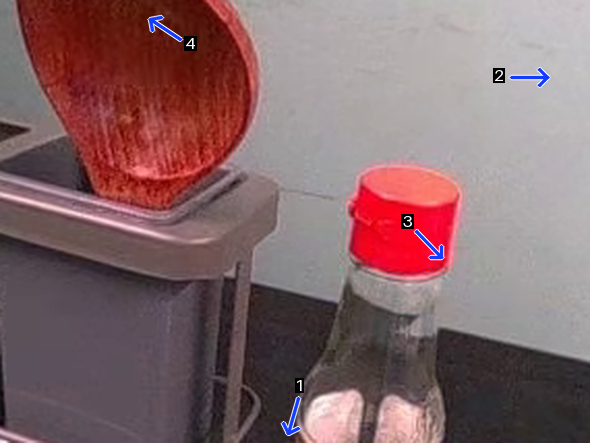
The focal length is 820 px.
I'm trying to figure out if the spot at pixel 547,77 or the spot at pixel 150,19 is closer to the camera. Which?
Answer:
spot at pixel 150,19
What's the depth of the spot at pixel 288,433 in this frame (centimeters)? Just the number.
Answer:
39.7
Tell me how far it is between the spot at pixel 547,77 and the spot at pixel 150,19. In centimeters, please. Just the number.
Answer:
60.0
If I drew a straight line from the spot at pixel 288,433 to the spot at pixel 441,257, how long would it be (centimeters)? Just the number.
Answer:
19.9
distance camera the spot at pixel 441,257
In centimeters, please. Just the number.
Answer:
22.7
